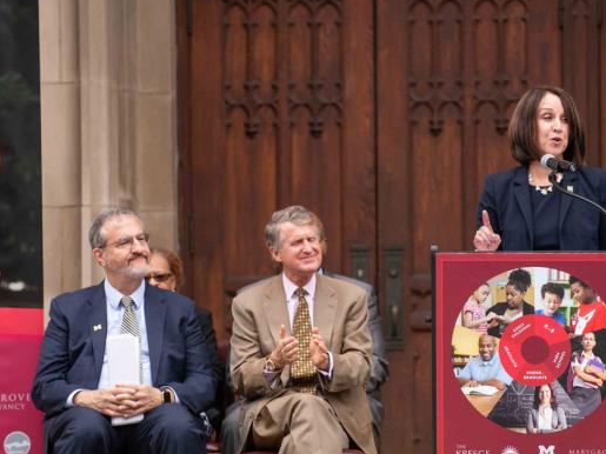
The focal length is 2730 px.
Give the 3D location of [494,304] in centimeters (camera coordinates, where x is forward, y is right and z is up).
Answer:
(923, 65, -26)

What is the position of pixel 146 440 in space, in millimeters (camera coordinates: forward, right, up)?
(11306, -648, -885)

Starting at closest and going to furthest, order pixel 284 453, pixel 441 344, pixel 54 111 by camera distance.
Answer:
1. pixel 441 344
2. pixel 284 453
3. pixel 54 111

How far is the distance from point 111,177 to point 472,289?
5.86 metres

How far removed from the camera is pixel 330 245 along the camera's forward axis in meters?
15.7

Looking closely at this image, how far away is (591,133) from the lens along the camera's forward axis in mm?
15464

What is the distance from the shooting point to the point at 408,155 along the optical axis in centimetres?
1561

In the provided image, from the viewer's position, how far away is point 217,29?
52.1 feet

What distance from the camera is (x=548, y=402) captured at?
9176 millimetres

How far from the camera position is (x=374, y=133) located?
15684 mm

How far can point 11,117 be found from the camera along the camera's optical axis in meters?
14.8

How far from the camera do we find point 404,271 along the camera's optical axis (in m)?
15.6

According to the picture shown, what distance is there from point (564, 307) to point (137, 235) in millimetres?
3124

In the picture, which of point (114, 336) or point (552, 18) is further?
point (552, 18)

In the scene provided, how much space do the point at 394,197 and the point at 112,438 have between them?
15.3ft

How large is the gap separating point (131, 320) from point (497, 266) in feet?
9.70

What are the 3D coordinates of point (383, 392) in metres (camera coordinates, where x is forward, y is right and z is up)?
(15.63, 0.46, -0.95)

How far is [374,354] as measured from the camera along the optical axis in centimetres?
1212

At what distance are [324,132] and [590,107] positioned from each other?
1.54 m

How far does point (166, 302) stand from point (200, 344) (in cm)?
23

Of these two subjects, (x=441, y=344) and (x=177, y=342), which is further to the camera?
(x=177, y=342)

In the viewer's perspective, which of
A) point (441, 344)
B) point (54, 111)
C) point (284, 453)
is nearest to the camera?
point (441, 344)

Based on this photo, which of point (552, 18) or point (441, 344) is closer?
point (441, 344)
